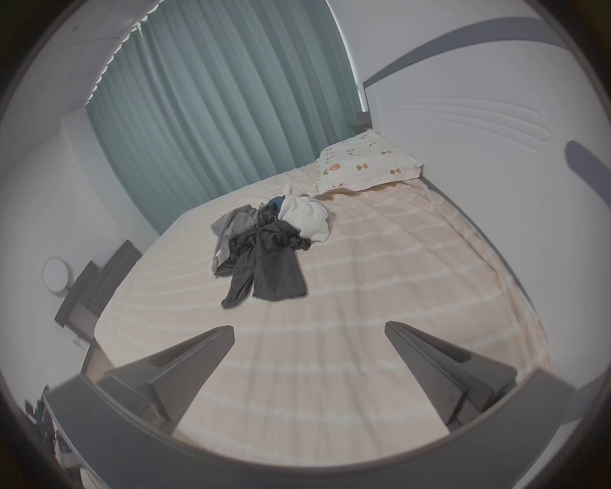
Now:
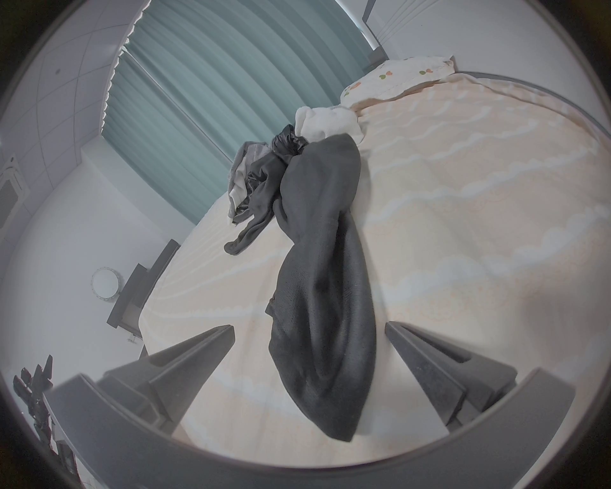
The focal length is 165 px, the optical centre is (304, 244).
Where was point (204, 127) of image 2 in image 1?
[187, 138]
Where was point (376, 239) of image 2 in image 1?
[319, 340]
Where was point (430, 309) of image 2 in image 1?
[334, 378]
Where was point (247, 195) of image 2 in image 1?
[230, 256]
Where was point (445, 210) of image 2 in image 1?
[353, 333]
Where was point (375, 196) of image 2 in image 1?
[323, 310]
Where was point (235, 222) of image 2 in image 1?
[216, 274]
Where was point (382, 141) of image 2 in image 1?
[339, 252]
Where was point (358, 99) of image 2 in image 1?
[333, 185]
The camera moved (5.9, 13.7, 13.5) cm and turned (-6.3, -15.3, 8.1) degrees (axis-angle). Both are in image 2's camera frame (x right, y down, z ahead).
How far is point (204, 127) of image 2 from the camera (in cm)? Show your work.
In image 1: (187, 138)
Lens distortion: too large to triangulate
Estimated depth ≈ 136.1 cm
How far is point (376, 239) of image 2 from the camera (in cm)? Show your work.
In image 1: (319, 340)
Lens distortion: too large to triangulate
Estimated depth ≈ 13.4 cm
